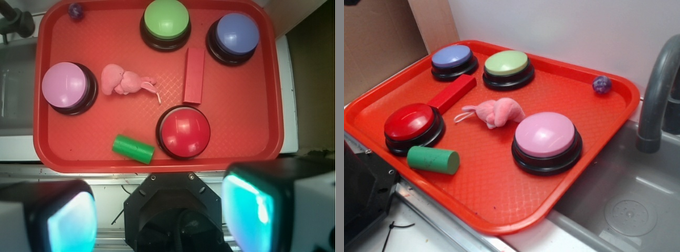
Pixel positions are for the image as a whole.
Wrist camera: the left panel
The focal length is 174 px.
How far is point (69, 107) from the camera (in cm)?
25.9
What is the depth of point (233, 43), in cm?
26.1
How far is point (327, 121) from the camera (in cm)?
24.1
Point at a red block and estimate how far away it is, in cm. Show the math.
Position in the image: (193, 75)
Edge pixels: (192, 103), (196, 47)
Span in pixels = √((196 - 192)² + (103 - 47)²) = 56 px
Actual span ≈ 9.3 cm
Distance from the camera = focal length · actual span / span in pixels = 174 · 9.3 / 56 = 28.9 cm
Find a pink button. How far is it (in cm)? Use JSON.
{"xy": [68, 87], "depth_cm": 25.3}
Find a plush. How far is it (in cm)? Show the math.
Position in the image: (126, 83)
Edge pixels: (101, 77), (155, 87)
Span in pixels = √((155 - 101)² + (87 - 77)²) = 55 px
Actual span ≈ 8.1 cm
Distance from the camera = focal length · actual span / span in pixels = 174 · 8.1 / 55 = 25.6 cm
